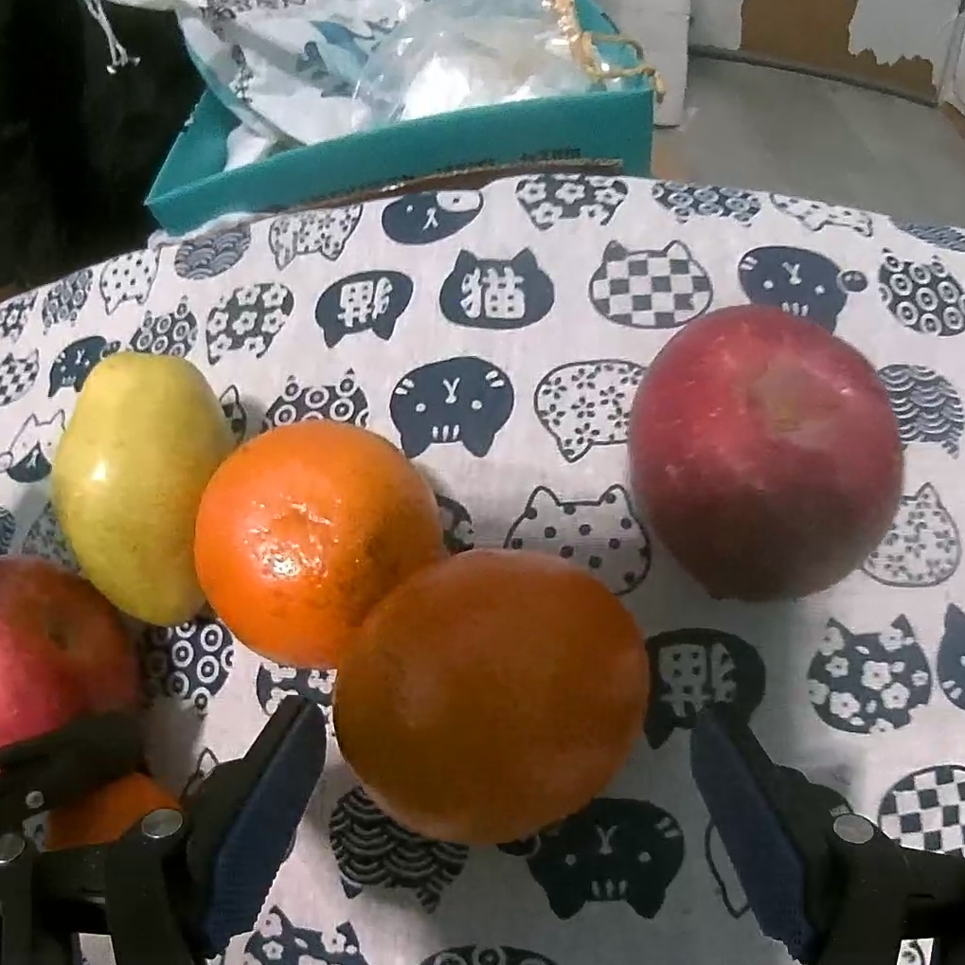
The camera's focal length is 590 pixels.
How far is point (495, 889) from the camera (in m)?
0.136
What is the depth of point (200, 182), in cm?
28.9
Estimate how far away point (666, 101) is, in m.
0.760
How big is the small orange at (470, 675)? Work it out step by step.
Real size ≈ 5.6 cm
Opposite edges: (390, 594), (593, 798)
Size in the image = sqrt((593 - 390)^2 + (798 - 594)^2) = 288 px
